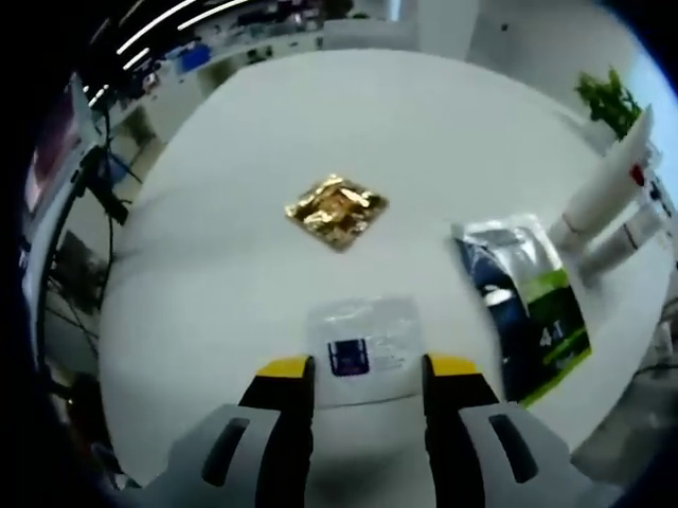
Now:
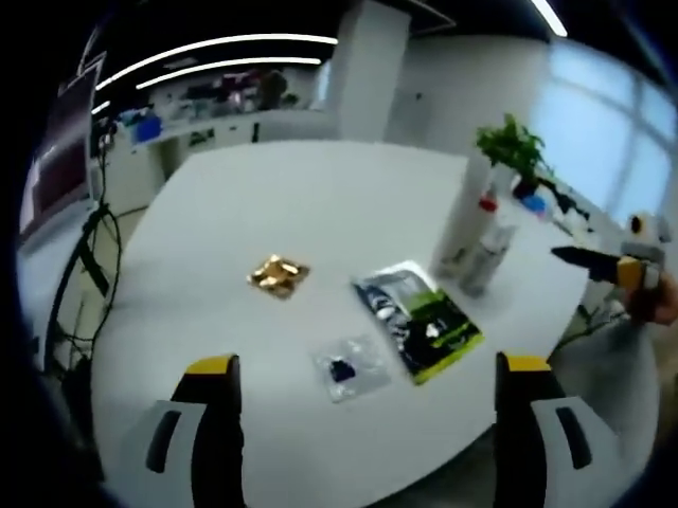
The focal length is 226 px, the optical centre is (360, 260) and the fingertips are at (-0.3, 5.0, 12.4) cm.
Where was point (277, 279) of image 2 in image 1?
[334, 214]
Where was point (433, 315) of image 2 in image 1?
[552, 314]
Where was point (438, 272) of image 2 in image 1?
[561, 243]
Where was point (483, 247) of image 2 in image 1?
[628, 233]
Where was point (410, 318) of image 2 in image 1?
[528, 311]
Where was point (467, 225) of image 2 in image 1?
[612, 195]
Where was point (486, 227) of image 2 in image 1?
[632, 204]
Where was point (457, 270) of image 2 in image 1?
[580, 247]
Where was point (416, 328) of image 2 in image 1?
[533, 330]
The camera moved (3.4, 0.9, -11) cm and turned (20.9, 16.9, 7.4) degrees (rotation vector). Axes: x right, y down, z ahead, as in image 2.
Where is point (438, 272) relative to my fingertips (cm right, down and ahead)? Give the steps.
Match in image 1: (561, 243)
Lens distortion: too large to triangulate
Depth by eye ≈ 32.5 cm
Right of the camera ≈ 11.7 cm
Down from the camera ≈ 1.8 cm
From the fingertips = (right, down, depth) − fingertips = (11.7, 1.8, 32.5) − (-0.3, 5.0, 12.4) = (12.0, -3.2, 20.1) cm
Between the fingers? no
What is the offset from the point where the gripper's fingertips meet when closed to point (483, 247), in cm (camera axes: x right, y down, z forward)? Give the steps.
Match in image 1: (628, 233)
Lens distortion: too large to triangulate
Depth by eye ≈ 25.9 cm
Right of the camera ≈ 15.9 cm
Down from the camera ≈ -1.7 cm
From the fingertips = (right, down, depth) − fingertips = (15.9, -1.7, 25.9) − (-0.3, 5.0, 12.4) = (16.2, -6.7, 13.5) cm
Between the fingers? no
